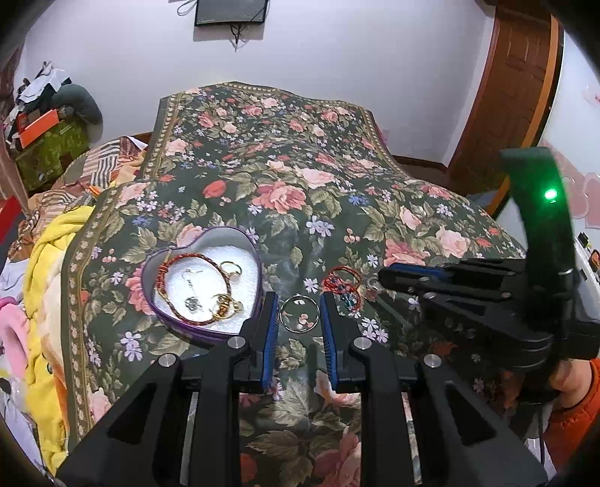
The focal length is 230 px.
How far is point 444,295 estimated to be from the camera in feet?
0.374

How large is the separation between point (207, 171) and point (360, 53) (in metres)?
1.535

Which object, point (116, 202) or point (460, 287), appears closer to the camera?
point (460, 287)

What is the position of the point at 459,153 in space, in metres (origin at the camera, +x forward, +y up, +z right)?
(1.692, 0.836, 1.498)

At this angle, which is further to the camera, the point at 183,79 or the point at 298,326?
the point at 183,79

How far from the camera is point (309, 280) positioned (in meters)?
0.217

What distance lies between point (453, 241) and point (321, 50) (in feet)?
4.870

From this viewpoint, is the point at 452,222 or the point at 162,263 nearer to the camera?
the point at 162,263

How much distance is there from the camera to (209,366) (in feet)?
0.213

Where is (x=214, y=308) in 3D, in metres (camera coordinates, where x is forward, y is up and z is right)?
(0.156, -0.049, -0.064)

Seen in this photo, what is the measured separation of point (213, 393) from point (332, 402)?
0.123 meters

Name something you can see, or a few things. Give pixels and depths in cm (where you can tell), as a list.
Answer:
- purple heart-shaped tin (209, 335): 13.9 cm
- gold ring (231, 268)
- thin silver hoop (299, 313)
- floral bedspread (284, 179): 28.7 cm

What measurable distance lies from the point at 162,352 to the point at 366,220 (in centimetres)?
24.3

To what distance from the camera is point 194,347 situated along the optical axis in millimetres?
152

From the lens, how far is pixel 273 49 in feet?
3.377

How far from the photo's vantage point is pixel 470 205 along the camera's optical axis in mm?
312

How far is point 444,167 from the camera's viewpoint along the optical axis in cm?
195.4

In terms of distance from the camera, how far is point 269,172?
0.288 meters
